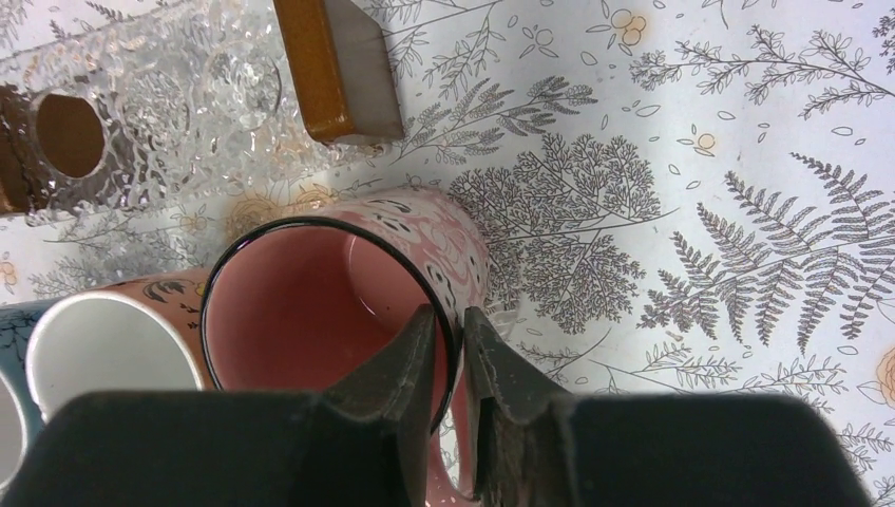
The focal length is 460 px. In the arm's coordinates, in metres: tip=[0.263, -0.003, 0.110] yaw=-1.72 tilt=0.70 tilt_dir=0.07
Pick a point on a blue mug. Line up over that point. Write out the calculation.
Blue mug: at (20, 316)
Going straight down, the gripper lands at: (464, 290)
Gap right in the picture ≈ -0.210 m
Gap up in the picture ≈ -0.020 m
Picture right, in the arm's axes = (cos(yaw), sin(yaw)) = (cos(-1.72), sin(-1.72)) = (-0.149, -0.989)
Picture up, in the arm's axes = (-sin(yaw), cos(yaw)) = (0.989, -0.149)
Move = gap right × picture right + gap up × picture up = -0.210 × (-0.149, -0.989) + (-0.020) × (0.989, -0.149) = (0.012, 0.211) m
Goal = tip + move = (0.263, -0.003) + (0.012, 0.211) = (0.275, 0.208) m
Distance to move = √(0.012² + 0.211²) = 0.211 m
Lined up before moving (within 0.02 m)? 0.211 ≥ 0.02, so no
